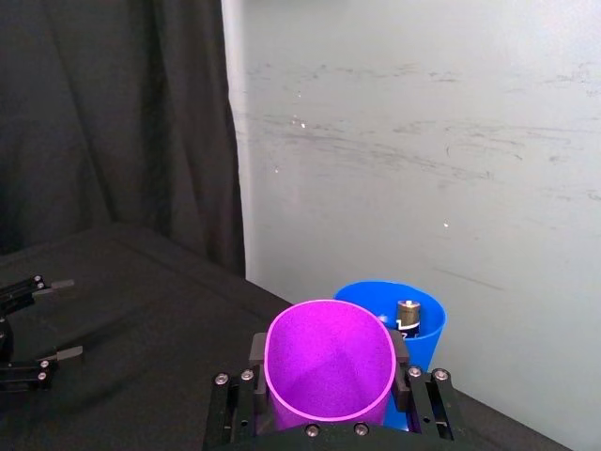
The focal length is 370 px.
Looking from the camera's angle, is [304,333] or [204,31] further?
[204,31]

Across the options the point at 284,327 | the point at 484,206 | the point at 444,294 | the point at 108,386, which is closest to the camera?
the point at 284,327

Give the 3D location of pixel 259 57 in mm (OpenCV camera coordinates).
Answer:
(-87, -365, 797)

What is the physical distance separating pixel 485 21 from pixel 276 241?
64.9 cm

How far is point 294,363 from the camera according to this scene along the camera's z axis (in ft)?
0.553

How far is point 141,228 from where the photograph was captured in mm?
761

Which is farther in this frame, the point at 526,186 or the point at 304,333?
the point at 526,186

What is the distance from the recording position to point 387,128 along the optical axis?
65.6 cm

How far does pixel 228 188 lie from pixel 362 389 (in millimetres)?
781

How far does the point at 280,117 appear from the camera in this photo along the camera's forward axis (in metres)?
0.814

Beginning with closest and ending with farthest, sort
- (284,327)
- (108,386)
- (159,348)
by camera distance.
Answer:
1. (284,327)
2. (108,386)
3. (159,348)

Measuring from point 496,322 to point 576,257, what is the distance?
0.582 feet

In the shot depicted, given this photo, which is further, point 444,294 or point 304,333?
point 444,294

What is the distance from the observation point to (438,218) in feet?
2.130

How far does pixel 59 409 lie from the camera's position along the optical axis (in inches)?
14.45

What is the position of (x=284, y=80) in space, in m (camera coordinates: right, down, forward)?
(-0.033, -0.306, 0.773)

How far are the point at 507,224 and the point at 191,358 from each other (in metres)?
0.501

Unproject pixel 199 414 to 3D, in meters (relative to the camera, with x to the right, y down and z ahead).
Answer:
(-0.098, 0.185, 0.359)

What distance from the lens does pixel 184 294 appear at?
0.548m

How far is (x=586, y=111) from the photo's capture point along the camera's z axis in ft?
1.536

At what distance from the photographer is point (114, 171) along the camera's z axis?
0.764 m

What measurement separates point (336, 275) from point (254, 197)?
11.65 inches

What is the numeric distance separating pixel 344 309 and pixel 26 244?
2.526 ft
